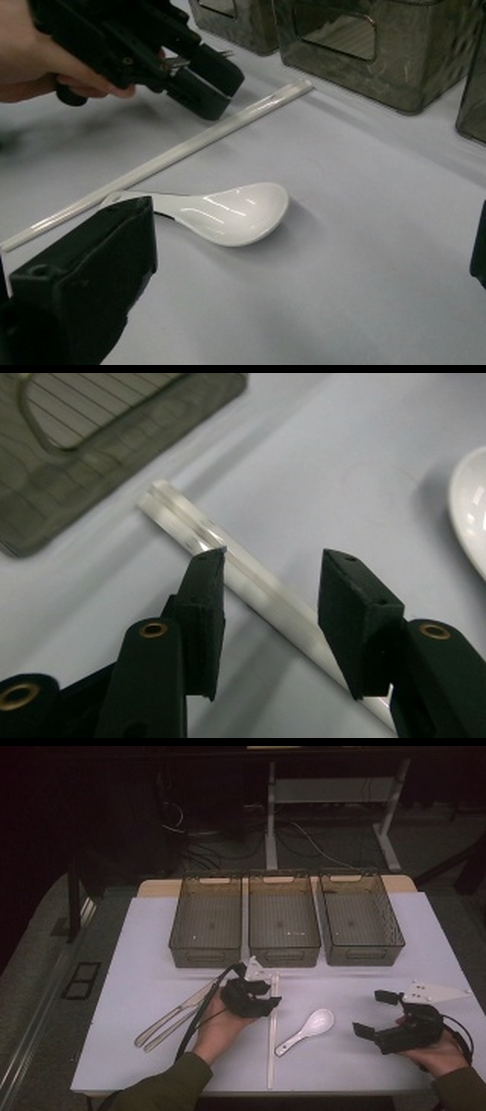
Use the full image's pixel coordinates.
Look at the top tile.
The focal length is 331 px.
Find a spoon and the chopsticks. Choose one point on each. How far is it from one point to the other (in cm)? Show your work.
Spoon: at (238, 208), depth ≈ 18.4 cm
Chopsticks: at (186, 152), depth ≈ 24.9 cm
Difference in the image plane ≈ 6.1 cm
Depth difference = 24.9 - 18.4 = 6.5 cm
Total distance = sqrt(difference in the image plane^2 + depth difference^2) = sqrt(6.1^2 + 6.5^2) = 8.9 cm
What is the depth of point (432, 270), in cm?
15.4
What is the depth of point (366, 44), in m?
0.310
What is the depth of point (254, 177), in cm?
21.9
